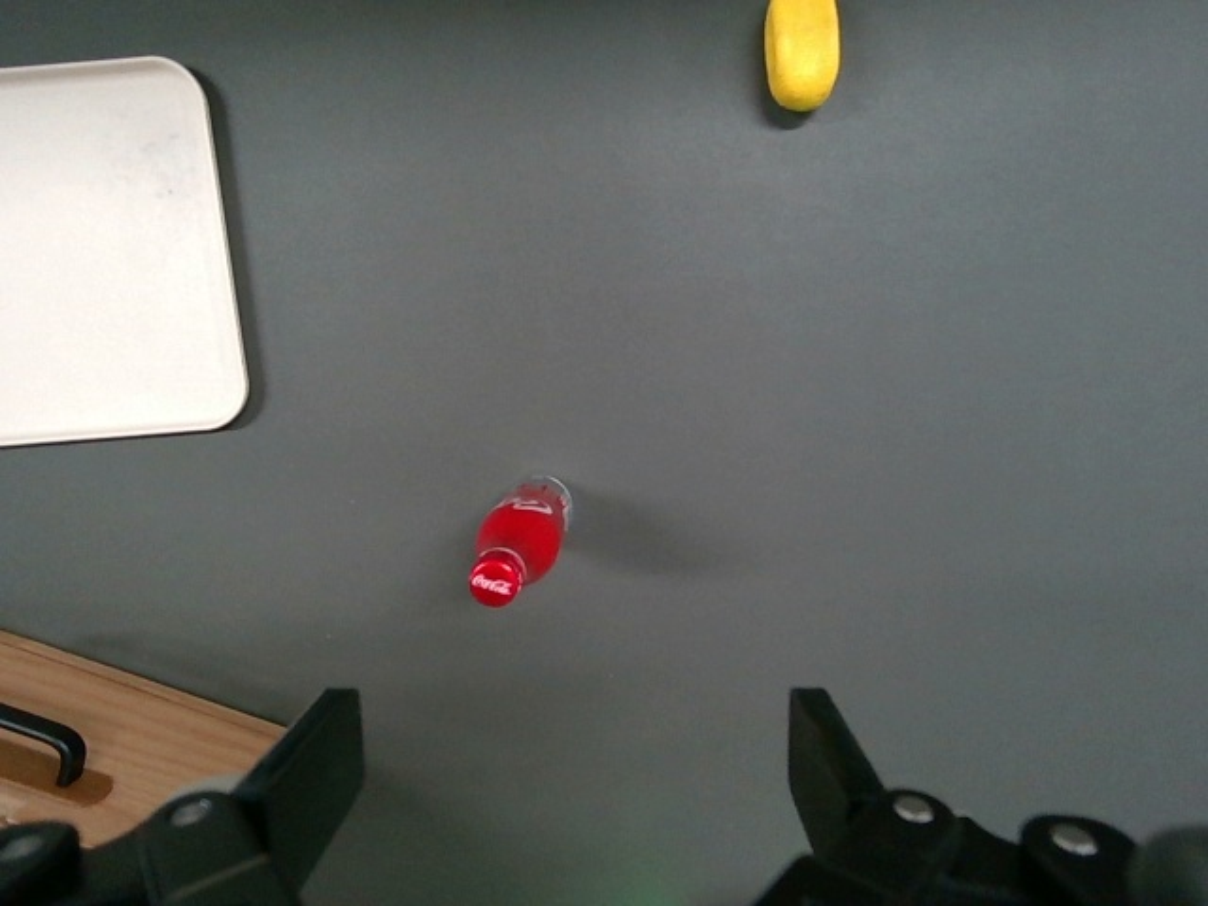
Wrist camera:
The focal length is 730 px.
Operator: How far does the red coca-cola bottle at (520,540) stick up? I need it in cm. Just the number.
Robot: 18
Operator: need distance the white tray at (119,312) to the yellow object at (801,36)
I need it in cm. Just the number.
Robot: 54
